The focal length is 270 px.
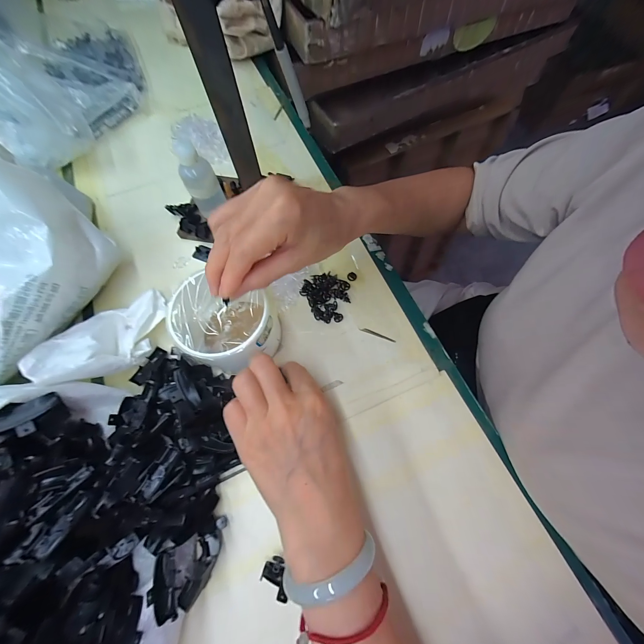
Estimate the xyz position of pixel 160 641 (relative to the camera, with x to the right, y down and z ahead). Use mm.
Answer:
(-107, 213, 180)

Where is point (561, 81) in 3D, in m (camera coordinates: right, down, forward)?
(1.186, -1.191, 1.341)

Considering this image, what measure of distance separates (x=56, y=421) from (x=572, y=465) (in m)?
0.385

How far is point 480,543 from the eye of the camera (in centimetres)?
23.1

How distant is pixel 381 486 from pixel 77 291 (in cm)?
33.9

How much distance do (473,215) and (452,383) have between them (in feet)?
0.628

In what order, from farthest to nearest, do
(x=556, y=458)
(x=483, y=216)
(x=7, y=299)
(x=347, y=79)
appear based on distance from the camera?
1. (x=347, y=79)
2. (x=483, y=216)
3. (x=7, y=299)
4. (x=556, y=458)

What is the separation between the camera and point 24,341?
227mm

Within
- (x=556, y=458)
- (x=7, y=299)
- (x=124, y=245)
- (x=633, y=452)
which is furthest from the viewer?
(x=124, y=245)

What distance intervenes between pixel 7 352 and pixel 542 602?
0.474 m

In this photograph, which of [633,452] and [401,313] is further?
[401,313]

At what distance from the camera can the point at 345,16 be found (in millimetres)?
401

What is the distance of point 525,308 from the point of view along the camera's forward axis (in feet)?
0.817

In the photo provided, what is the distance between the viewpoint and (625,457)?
0.151m

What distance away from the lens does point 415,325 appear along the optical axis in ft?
0.988

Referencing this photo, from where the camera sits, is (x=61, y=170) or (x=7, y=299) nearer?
(x=7, y=299)

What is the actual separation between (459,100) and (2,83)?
0.764 metres

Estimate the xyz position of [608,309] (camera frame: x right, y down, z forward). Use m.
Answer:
(0.190, -0.008, 0.180)

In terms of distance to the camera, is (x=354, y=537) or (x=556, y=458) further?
(x=556, y=458)

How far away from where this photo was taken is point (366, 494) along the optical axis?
23.6cm

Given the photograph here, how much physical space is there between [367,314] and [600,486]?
0.697 ft

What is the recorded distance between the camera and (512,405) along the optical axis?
0.235 meters

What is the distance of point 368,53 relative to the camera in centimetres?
47.2
